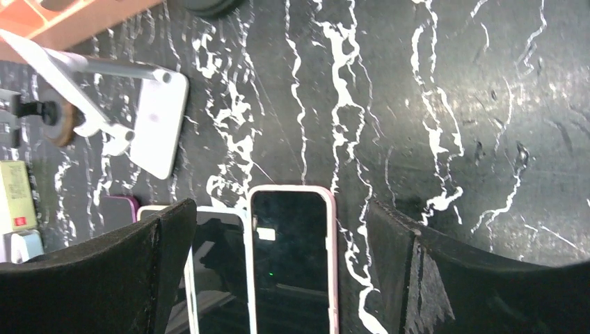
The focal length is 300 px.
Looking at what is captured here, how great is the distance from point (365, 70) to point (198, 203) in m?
0.201

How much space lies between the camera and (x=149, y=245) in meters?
0.101

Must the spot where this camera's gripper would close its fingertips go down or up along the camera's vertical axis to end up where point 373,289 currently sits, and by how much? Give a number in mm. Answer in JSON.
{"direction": "down", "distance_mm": 69}

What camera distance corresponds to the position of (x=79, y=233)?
1.406 feet

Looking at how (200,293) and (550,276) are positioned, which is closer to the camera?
(550,276)

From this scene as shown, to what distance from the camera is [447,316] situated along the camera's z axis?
0.234 ft

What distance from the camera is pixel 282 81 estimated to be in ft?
0.798

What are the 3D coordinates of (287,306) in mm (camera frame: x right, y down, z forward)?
(-6, 111, 245)

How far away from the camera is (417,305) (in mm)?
89

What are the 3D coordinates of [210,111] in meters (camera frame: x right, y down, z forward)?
(-0.080, -0.055, 0.284)

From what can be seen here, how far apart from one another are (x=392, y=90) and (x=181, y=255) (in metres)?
0.163

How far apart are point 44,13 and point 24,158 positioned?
28.4cm

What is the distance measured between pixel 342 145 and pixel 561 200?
0.427 ft

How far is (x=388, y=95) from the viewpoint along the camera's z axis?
0.667ft

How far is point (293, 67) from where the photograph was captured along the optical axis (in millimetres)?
237

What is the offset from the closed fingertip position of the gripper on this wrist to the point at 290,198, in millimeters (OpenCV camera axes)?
(4, 5, 87)

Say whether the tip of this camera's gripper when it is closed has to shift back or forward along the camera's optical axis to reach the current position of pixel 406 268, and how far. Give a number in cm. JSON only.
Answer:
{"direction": "back", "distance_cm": 5.2}

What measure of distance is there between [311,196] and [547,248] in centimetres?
14.5

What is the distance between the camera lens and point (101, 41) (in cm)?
36.4

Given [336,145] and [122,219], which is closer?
[336,145]

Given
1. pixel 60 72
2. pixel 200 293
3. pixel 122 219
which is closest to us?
pixel 60 72

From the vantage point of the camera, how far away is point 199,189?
300 millimetres

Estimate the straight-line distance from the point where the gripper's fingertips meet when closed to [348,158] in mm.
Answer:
89

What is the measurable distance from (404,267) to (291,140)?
160 mm

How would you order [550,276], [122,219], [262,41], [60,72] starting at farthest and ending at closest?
[122,219] > [262,41] > [60,72] > [550,276]

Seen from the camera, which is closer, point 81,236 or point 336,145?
point 336,145

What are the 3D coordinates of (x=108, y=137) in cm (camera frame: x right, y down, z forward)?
(-23.3, -4.1, 37.3)
